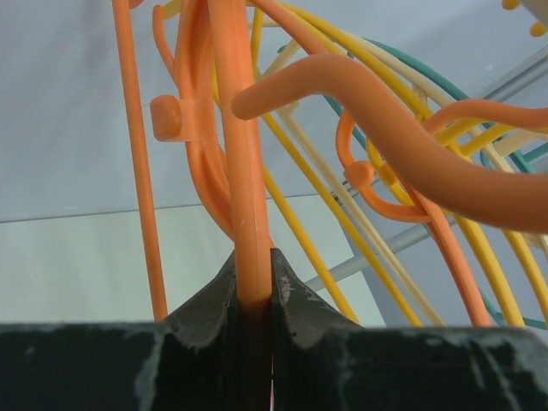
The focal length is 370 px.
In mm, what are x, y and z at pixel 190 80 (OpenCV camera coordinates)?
(-27, -41, 120)

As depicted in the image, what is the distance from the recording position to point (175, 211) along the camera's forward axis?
63.2cm

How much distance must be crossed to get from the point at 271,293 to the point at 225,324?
0.02 metres

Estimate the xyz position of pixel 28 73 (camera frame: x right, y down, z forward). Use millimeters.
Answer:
(-200, -108, 293)

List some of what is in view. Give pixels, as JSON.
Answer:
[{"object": "orange hanger", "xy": [244, 171]}]

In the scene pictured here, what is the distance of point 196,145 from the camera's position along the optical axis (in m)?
0.12

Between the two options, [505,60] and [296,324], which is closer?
[296,324]

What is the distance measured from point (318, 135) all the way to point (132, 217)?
33.8 centimetres

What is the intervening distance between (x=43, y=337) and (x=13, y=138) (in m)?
0.40

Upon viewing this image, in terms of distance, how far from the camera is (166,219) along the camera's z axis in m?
0.61

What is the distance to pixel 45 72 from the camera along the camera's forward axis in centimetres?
29.9

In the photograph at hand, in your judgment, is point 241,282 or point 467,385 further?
point 241,282

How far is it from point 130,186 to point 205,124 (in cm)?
43.0

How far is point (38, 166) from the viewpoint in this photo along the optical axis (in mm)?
400

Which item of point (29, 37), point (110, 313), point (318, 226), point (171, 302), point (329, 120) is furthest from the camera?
point (318, 226)

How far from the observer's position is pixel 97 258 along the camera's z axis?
1.689 ft

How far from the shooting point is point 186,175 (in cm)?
55.7

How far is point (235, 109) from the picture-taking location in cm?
9.2
